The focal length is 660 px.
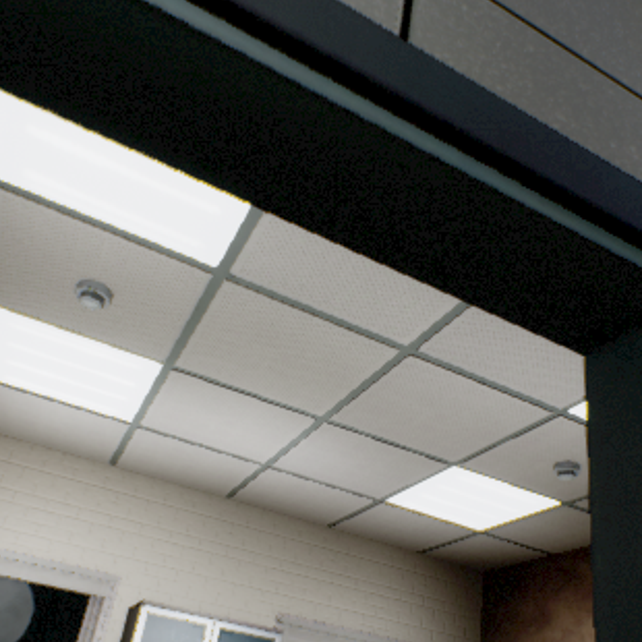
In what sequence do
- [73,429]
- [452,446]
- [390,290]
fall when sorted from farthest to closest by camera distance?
[73,429], [452,446], [390,290]

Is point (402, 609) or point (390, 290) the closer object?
point (390, 290)

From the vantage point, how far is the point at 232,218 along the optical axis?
278 cm

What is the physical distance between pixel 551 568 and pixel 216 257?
4.40 metres

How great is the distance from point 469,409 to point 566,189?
9.91ft

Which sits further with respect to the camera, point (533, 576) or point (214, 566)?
point (533, 576)

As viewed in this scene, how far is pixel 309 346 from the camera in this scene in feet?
11.4

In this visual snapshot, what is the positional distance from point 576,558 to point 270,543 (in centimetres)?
266

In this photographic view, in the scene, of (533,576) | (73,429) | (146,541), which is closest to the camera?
(73,429)

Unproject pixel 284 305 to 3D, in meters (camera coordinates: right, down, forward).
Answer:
(-0.17, -0.05, 3.21)

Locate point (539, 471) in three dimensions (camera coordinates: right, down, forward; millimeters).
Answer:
(1465, 1019, 4290)

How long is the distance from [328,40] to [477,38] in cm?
29

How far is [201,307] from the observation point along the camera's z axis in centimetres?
335

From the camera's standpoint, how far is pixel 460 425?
12.9 feet

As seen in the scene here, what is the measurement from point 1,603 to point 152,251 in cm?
336

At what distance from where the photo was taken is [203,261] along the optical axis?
3.03 metres

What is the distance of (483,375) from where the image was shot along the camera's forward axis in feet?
11.3

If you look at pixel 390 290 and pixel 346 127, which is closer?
pixel 346 127

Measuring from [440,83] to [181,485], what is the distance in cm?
520

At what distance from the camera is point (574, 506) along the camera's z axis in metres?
4.73

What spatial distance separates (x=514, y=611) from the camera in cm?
579

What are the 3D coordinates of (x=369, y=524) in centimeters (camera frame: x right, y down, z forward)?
(44, 184, 571)

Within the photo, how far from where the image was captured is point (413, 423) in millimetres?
3998
